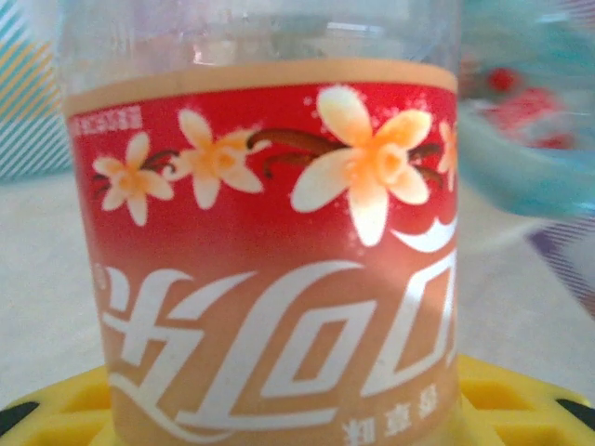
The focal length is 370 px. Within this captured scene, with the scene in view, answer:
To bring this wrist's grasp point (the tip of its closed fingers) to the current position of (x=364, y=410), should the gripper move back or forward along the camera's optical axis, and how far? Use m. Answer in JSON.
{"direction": "back", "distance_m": 0.043}

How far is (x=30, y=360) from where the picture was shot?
1.151ft

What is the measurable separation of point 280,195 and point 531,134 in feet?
1.143

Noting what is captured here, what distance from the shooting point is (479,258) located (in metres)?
0.580

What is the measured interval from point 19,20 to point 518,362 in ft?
2.270

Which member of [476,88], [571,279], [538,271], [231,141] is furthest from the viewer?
[571,279]

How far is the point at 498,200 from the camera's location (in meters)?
0.257

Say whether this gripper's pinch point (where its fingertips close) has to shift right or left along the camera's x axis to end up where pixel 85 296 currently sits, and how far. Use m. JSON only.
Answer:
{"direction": "left", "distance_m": 0.226}

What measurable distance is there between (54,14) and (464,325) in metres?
0.594

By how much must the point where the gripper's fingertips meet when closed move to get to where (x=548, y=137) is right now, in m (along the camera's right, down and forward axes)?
(0.225, -0.111, 0.225)

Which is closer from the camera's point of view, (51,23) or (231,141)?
(231,141)

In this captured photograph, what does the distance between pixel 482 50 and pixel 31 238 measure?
55.3 cm

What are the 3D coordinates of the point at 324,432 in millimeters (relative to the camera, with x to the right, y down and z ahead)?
(4, 28, 49)

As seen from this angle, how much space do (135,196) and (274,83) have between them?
0.084 ft

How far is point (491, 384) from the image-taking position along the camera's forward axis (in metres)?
0.066

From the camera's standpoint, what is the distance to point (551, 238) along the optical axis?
2.194 ft

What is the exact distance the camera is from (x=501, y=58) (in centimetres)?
40.1

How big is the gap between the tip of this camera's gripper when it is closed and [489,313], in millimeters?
531

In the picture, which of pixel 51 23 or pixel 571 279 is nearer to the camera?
pixel 51 23

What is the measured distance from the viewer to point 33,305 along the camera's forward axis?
0.376 m

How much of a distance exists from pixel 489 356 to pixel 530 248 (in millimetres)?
240

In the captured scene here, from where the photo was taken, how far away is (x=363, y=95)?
0.160ft

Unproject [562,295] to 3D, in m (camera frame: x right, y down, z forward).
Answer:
(0.442, 0.116, 0.589)

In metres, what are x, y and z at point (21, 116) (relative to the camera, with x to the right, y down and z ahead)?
(-0.297, -0.118, 0.396)

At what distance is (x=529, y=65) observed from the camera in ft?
1.271

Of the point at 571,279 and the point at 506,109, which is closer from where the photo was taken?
the point at 506,109

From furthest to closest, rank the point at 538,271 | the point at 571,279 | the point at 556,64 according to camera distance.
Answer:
the point at 571,279 > the point at 538,271 > the point at 556,64
